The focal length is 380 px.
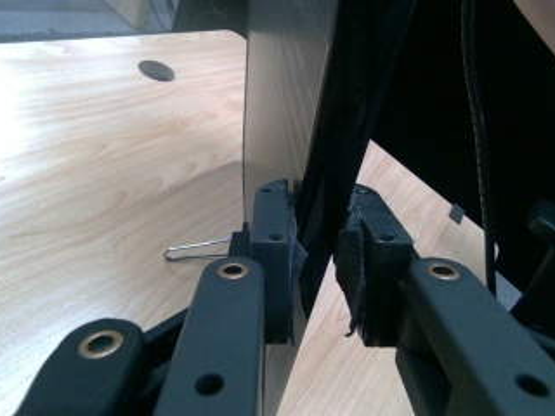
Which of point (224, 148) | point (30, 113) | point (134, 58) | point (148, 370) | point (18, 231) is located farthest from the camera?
point (134, 58)

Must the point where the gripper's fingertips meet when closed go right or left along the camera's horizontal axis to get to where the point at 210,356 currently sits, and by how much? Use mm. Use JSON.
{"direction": "left", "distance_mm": 19}

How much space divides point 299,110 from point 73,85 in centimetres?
41.6

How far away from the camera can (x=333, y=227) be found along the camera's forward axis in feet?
0.301

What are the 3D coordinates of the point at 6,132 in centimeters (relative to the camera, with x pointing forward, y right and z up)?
(34.0, -24.8, 6.9)

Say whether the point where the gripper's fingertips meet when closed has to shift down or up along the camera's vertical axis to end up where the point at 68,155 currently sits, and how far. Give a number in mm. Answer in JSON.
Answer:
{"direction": "up", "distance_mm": 58}

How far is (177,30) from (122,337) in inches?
71.73

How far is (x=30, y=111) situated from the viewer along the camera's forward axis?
1.211ft

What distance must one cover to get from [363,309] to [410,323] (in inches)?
0.43

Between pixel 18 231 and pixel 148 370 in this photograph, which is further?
pixel 18 231

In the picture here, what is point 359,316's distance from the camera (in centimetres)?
8.6

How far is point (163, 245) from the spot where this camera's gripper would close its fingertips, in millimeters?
244

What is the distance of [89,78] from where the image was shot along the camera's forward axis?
17.34 inches

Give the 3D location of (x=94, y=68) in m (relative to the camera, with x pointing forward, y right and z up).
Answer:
(0.458, -0.224, 0.171)

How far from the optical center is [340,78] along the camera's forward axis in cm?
7.4

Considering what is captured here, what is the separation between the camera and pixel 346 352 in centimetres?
33.4

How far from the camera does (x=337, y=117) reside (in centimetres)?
7.8

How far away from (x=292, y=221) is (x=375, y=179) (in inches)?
19.09

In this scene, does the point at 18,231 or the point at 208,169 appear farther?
the point at 208,169

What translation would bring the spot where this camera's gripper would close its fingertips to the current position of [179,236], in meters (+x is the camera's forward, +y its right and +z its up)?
(0.231, -0.099, -0.019)

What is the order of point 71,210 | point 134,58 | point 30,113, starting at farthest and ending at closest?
point 134,58 > point 30,113 > point 71,210

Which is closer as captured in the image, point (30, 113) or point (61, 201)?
point (61, 201)

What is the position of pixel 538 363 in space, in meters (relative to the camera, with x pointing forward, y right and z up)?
(0.053, 0.037, -0.022)

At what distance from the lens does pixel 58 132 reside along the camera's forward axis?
1.200 ft

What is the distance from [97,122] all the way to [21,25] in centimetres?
164.1

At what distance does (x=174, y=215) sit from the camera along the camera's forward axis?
1.175 feet
